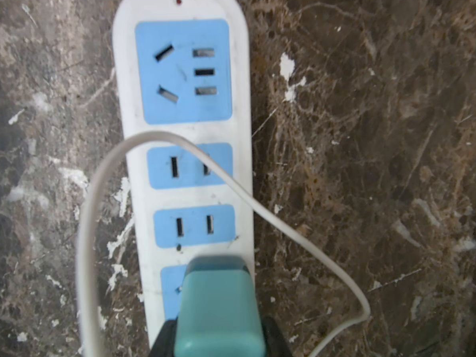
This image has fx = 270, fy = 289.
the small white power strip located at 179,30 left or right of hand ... Left
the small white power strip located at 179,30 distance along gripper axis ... 1.9 inches
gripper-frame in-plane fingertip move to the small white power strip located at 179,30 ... Left: 0.5 inches, then up: 3.5 inches
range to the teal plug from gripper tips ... 0.9 inches
